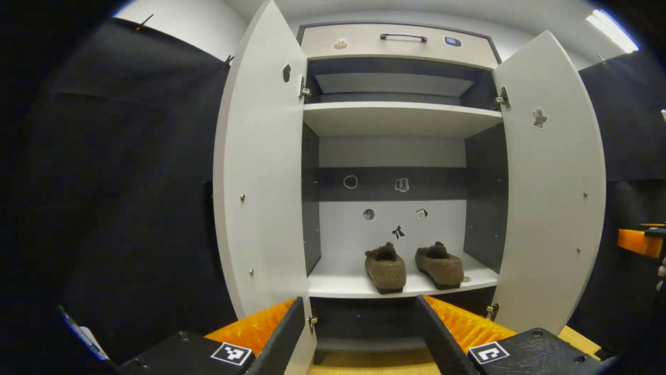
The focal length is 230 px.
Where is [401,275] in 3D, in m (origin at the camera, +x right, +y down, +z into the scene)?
(0.141, 0.212, 0.428)

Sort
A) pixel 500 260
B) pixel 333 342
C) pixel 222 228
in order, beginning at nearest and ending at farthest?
1. pixel 222 228
2. pixel 500 260
3. pixel 333 342

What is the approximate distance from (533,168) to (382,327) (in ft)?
2.00

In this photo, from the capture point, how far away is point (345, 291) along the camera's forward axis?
0.45m

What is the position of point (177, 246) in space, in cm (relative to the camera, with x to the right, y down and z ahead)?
(-64.8, 25.0, 72.9)

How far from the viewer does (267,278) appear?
26.6 centimetres

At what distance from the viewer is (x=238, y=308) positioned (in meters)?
0.19

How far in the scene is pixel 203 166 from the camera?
897mm

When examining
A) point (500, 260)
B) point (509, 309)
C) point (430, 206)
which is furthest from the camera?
point (430, 206)

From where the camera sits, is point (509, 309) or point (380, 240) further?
point (380, 240)

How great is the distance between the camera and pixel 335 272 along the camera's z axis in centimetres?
56.8

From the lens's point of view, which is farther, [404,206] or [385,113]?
[404,206]

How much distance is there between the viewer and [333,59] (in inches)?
17.86

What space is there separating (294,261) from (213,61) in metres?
1.10

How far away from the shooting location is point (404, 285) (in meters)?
0.45

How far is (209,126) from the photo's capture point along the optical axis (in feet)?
2.99

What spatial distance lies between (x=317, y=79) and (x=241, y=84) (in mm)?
434

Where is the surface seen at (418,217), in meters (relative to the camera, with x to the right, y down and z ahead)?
(0.278, 0.110, 0.691)

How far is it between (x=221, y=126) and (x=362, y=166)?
0.56 metres

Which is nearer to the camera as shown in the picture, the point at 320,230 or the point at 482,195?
the point at 482,195

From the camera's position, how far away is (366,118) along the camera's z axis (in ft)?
1.70

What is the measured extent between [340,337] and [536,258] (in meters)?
0.54

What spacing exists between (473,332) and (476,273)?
501 millimetres
